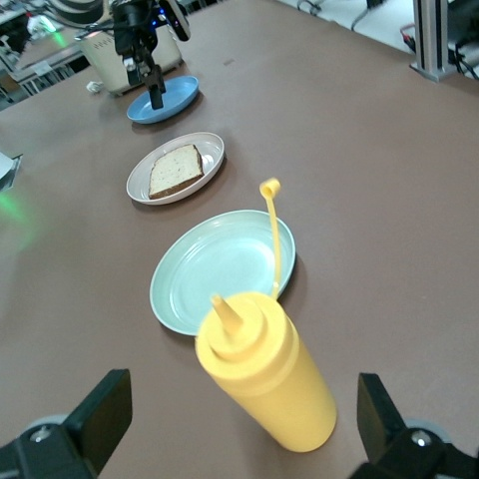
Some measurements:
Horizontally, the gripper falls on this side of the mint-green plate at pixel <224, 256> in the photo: right
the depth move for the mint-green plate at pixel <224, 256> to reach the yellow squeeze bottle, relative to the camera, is closer
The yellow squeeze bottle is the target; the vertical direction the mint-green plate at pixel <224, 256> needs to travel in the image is down.
